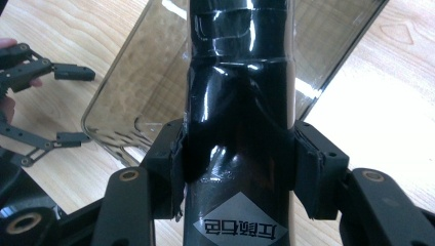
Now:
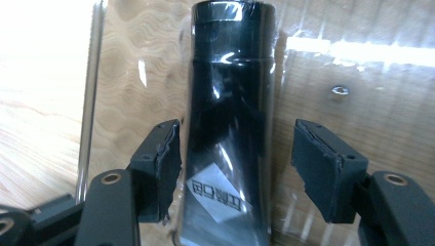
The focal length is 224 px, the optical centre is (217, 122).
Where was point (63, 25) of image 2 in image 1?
out of view
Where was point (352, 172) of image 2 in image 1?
on the gripper
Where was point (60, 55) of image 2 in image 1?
out of view
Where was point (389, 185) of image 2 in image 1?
on the gripper
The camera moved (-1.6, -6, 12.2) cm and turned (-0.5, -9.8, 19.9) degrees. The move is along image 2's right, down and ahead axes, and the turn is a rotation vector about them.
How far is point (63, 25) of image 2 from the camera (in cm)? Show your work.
In image 1: out of view, so can't triangulate
Estimated depth: about 18.2 cm
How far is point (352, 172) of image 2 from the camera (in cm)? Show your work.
In image 1: it moves with the camera, so can't triangulate
Estimated depth: about 6.8 cm
